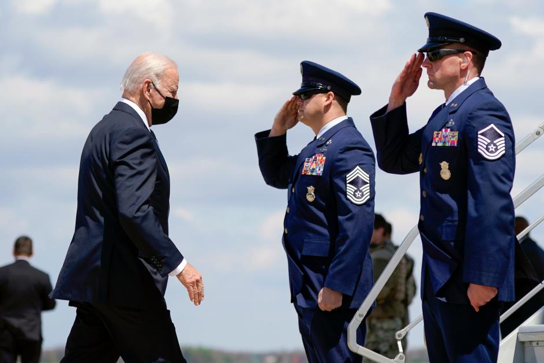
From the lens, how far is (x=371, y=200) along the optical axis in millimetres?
8174

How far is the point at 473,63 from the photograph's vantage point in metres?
7.28

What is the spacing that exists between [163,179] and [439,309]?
1.61 meters

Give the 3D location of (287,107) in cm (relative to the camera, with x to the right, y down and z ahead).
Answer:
(9, -42, 959)

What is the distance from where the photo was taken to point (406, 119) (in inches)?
317

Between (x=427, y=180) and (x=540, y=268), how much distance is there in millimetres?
6144

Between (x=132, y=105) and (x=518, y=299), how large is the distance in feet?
8.09

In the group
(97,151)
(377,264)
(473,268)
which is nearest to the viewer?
(473,268)

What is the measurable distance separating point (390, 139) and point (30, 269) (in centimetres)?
992

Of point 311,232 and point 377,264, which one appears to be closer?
point 311,232

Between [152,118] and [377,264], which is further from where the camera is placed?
[377,264]

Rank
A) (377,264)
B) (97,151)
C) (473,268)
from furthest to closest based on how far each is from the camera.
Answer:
(377,264)
(97,151)
(473,268)

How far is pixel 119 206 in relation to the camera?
24.2ft

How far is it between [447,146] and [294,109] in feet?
8.79

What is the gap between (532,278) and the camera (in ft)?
22.9

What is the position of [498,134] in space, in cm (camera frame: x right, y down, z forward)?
(90, -19, 674)

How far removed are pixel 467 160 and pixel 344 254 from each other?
1.29 metres

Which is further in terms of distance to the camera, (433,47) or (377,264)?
(377,264)

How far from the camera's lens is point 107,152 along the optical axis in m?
7.69

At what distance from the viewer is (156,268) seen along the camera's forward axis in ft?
24.9

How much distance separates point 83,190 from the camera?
25.7ft

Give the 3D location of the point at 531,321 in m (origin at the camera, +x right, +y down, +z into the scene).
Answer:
(1.33, 0.72, 8.75)

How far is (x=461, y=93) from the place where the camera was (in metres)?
7.16
